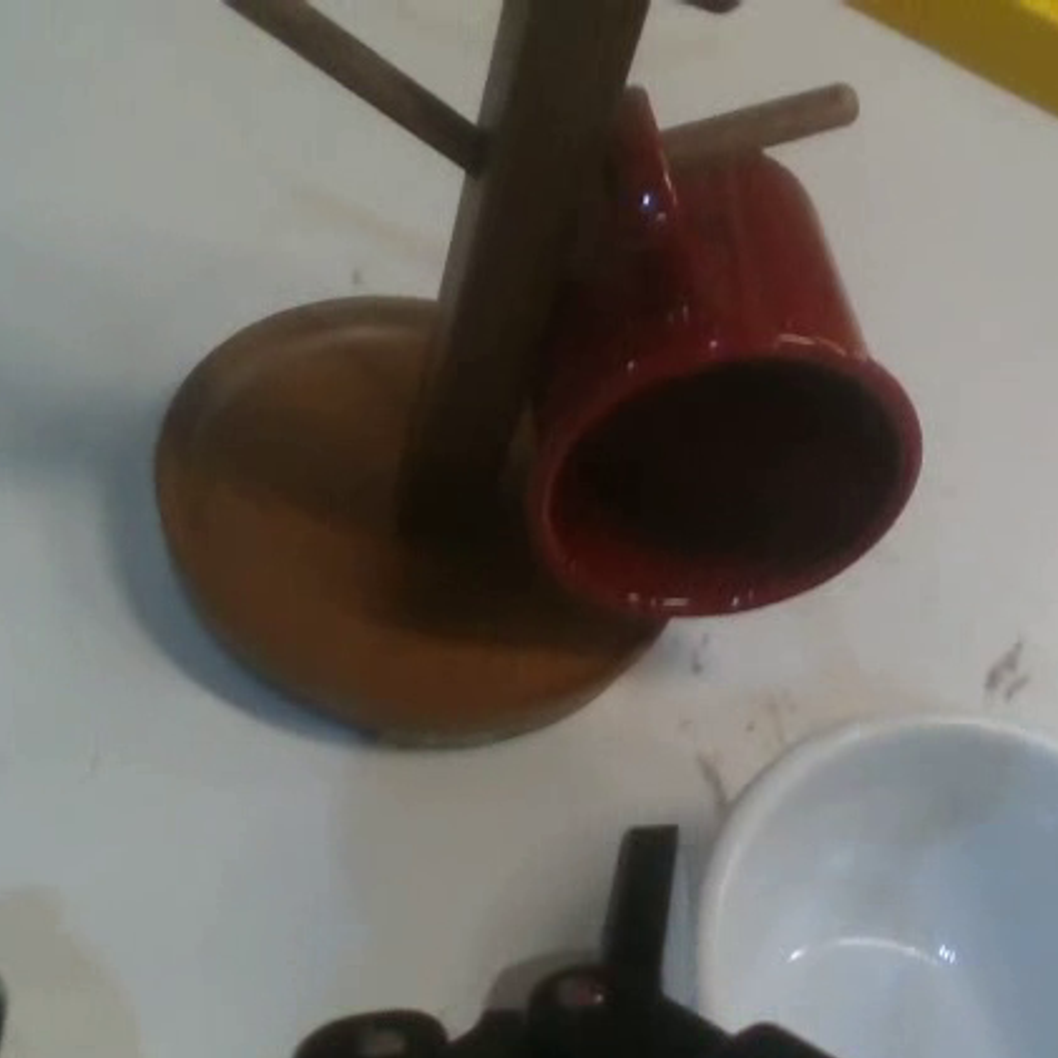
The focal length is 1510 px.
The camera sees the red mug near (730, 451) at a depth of 42.9 centimeters.
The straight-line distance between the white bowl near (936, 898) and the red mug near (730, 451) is 13.6 centimeters.
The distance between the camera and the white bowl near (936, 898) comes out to 39.9 centimeters.
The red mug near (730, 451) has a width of 9.3 centimeters.
